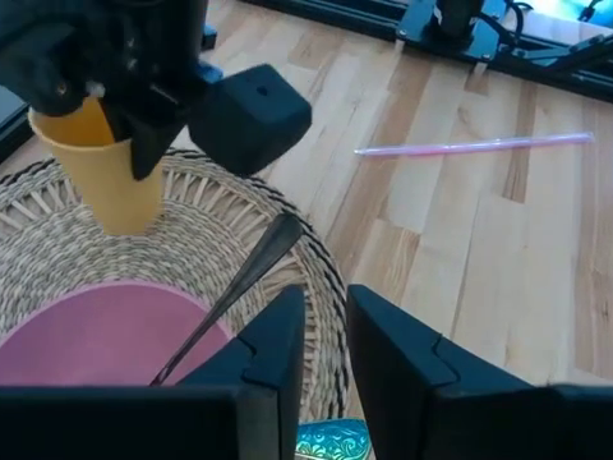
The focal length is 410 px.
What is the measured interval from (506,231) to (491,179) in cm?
6.6

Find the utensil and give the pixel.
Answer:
[224,307]

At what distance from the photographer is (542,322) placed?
1.141 feet

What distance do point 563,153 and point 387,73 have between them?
0.741ft

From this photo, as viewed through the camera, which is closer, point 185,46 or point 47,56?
point 47,56

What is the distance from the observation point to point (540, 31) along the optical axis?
58.5 centimetres

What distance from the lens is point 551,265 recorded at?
0.382 m

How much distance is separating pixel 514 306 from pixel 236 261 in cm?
23.8

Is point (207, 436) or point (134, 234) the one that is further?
point (134, 234)

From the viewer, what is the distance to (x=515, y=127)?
49.1cm

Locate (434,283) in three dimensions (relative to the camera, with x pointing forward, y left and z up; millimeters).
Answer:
(361, -110, -46)

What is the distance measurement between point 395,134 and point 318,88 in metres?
0.113

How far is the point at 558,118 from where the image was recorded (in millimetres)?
507

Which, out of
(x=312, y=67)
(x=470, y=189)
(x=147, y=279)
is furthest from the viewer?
(x=312, y=67)

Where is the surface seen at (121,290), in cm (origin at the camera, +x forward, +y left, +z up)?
(25.4, 11.6, -3.8)

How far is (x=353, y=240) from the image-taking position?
380 mm

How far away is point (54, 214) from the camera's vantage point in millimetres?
364

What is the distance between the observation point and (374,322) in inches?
3.25
